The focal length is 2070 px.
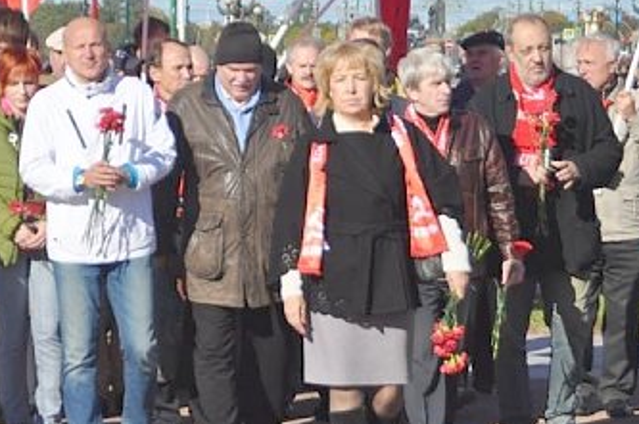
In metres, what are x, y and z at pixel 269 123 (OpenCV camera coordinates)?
(-0.22, -0.39, 9.09)

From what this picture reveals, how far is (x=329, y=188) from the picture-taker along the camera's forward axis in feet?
25.5

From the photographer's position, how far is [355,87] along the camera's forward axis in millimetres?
7747

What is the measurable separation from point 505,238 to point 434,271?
1120 mm

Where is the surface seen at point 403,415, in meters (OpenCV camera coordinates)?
(0.42, 1.02, 10.43)

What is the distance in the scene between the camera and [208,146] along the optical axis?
9.09 m

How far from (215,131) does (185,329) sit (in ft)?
4.33

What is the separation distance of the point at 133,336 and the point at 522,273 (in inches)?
66.5

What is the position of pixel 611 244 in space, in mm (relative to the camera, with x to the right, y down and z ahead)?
(1505, 168, 10726)

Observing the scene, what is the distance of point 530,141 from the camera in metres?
9.53

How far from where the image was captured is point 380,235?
7.75 m

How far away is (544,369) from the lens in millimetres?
11931

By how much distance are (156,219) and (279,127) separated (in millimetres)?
761

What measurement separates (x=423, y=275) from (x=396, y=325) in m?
0.22

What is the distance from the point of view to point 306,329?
25.6ft

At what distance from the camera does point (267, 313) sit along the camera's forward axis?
947 centimetres

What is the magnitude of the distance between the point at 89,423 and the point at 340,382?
1.50 meters

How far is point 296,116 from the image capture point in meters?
9.17
